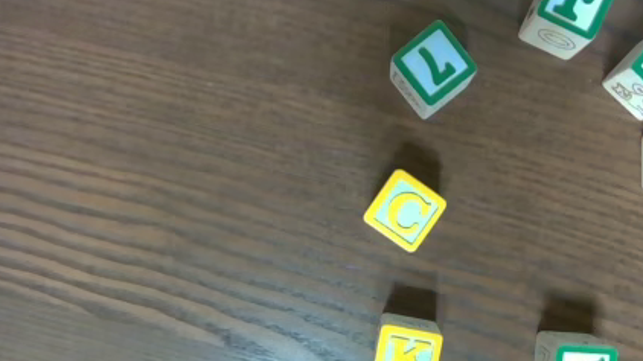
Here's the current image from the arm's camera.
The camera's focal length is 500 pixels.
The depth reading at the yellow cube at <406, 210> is 233 millimetres.
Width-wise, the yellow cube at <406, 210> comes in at 29 millimetres.
